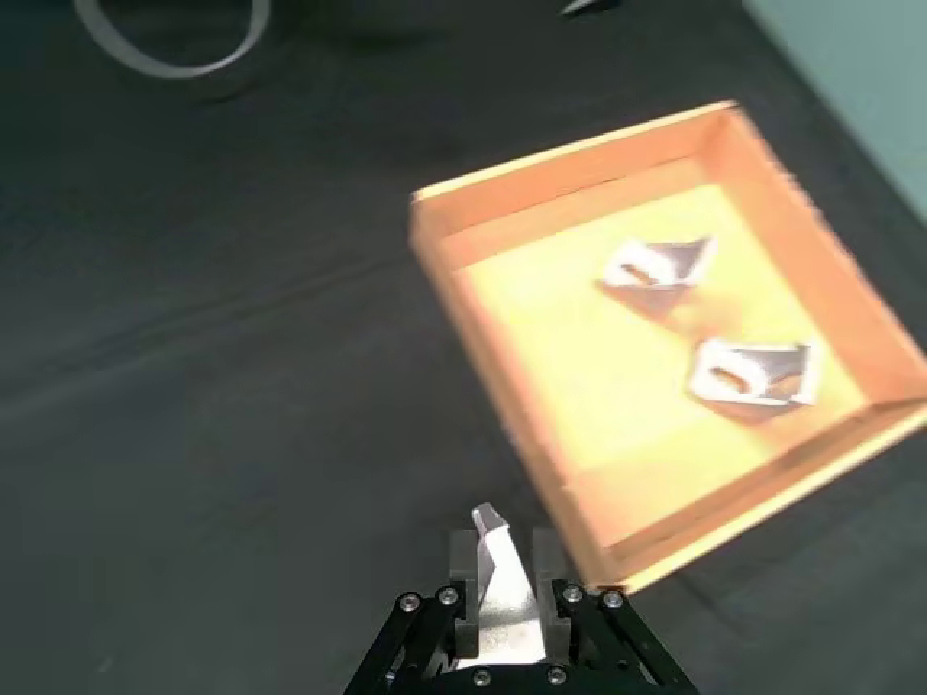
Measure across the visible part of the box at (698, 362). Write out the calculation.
Real span ≈ 20.1 cm
Edges: (582, 142), (776, 510)
Span in pixels = √((776 - 582)² + (510 - 142)²) = 416 px
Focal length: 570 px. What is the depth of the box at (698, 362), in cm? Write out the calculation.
Depth = focal length × real span / span in pixels = 570 × 20.1 / 416 = 27.5 cm
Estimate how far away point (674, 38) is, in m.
0.40
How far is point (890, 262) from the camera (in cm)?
35.5
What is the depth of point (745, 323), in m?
0.32
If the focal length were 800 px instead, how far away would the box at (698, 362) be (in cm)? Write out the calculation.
Depth = focal length × real span / span in pixels = 800 × 20.1 / 416 = 38.7 cm
